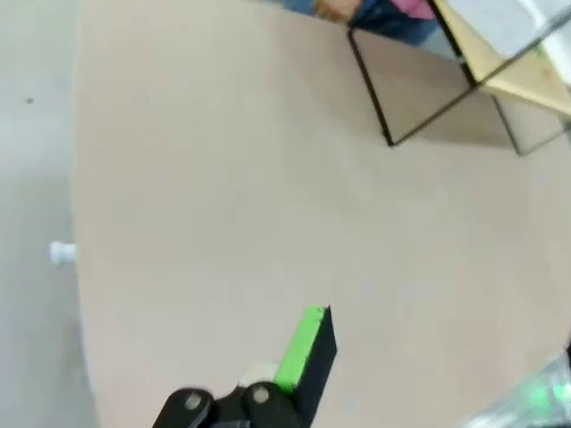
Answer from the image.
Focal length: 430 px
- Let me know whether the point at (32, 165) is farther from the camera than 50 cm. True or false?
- True
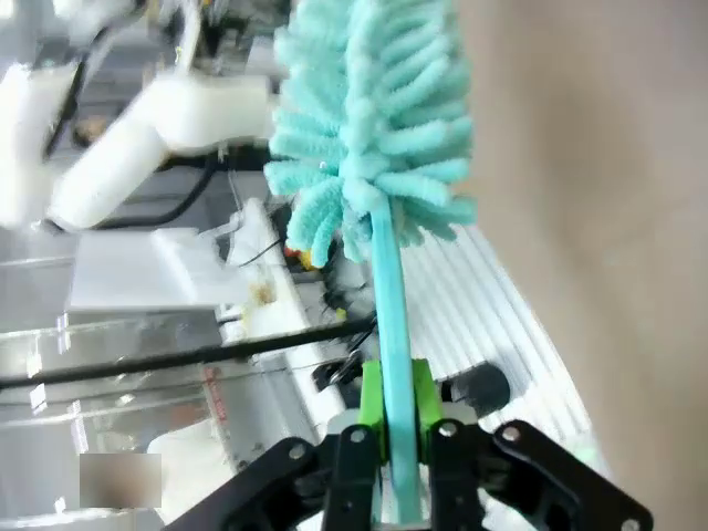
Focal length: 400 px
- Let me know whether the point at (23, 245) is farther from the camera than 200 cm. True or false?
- True
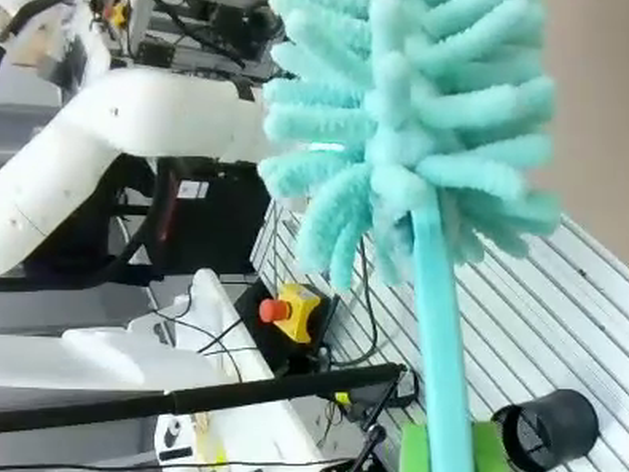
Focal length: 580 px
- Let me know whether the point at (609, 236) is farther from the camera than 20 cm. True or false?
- True
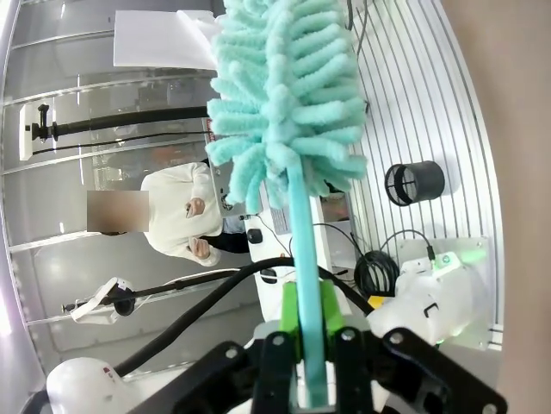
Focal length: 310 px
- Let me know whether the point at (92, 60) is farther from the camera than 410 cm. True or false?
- False
